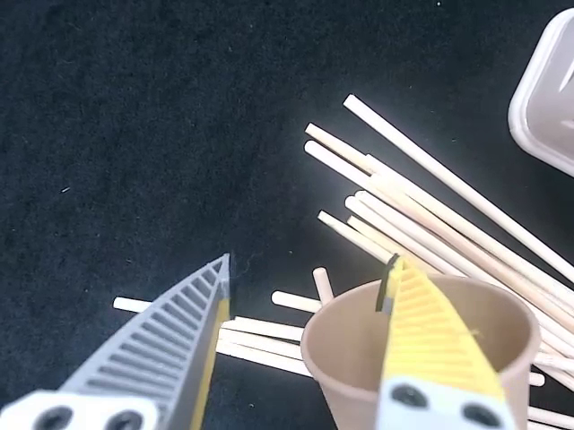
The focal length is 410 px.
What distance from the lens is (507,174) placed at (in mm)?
185

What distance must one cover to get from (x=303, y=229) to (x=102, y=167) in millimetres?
91

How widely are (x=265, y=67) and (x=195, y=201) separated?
0.07m

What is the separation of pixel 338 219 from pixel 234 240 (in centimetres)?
4.7

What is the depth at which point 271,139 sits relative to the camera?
18.0 centimetres

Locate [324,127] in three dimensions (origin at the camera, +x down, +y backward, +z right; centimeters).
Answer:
(-3.6, -18.1, 2.1)

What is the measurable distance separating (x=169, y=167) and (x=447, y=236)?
12.6 cm

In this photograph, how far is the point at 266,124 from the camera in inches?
7.08

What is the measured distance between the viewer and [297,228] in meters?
0.18

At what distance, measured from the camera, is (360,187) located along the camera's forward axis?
18.1cm

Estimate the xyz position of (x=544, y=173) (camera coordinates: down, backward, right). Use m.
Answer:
(-0.016, -0.186, 0.122)

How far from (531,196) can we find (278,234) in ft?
0.38

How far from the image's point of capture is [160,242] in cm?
17.6

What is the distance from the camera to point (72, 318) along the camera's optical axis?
17.4cm

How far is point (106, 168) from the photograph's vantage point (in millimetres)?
176

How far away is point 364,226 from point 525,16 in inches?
4.79

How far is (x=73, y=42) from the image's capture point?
176 millimetres

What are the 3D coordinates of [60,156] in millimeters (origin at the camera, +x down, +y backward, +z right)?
(-23, -175, -92)
